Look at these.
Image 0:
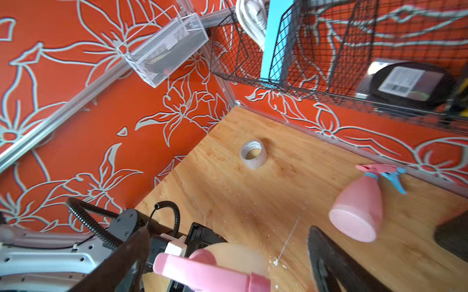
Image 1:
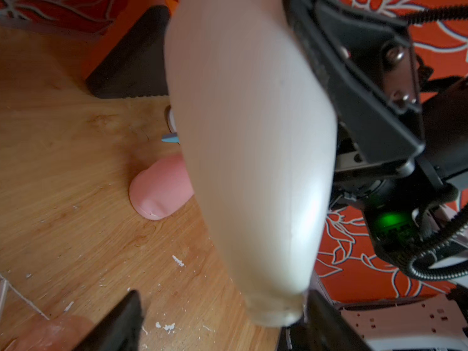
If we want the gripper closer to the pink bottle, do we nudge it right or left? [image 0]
right
